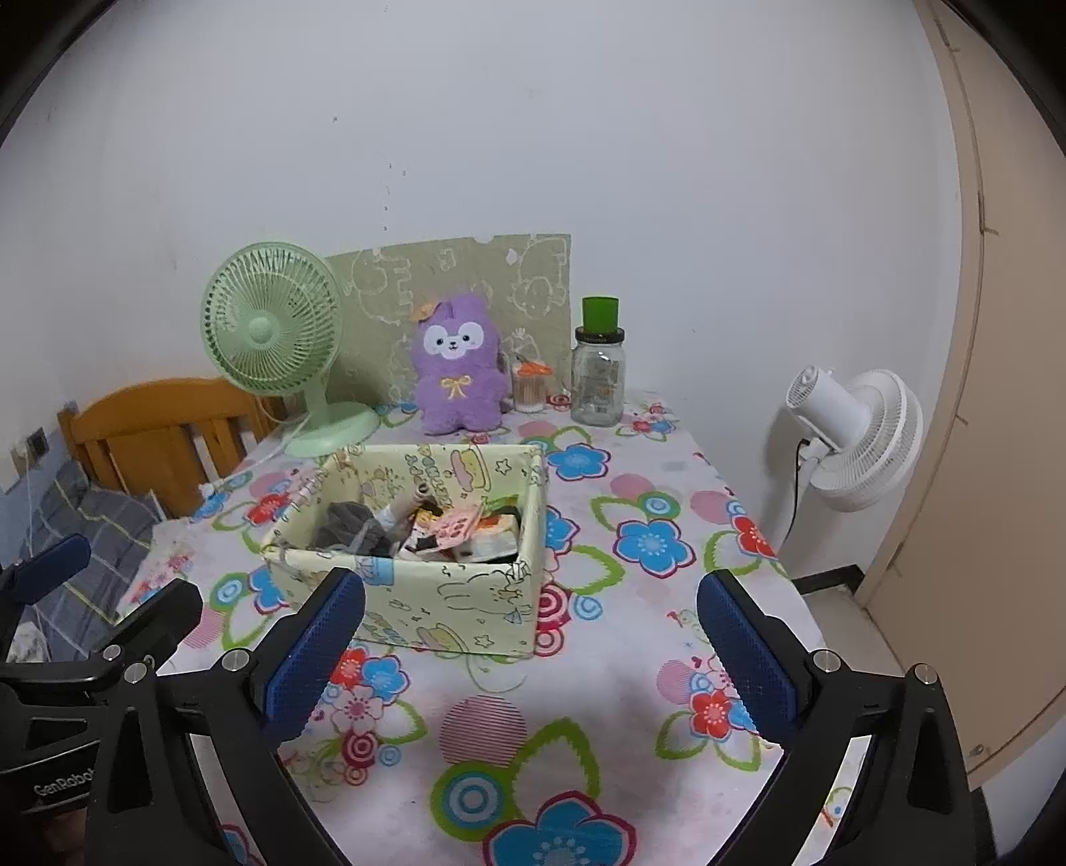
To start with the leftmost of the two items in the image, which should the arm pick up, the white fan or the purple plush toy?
the purple plush toy
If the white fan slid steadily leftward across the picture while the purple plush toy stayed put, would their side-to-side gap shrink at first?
yes
